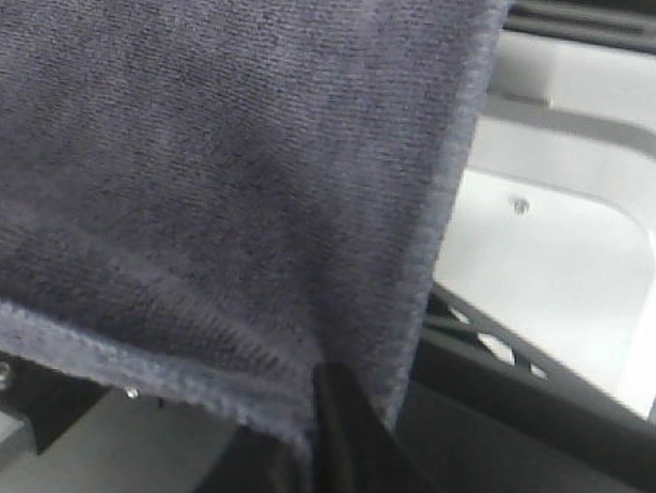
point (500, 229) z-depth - 439mm
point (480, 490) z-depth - 308mm
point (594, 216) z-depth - 410mm
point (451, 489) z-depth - 318mm
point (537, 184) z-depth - 414mm
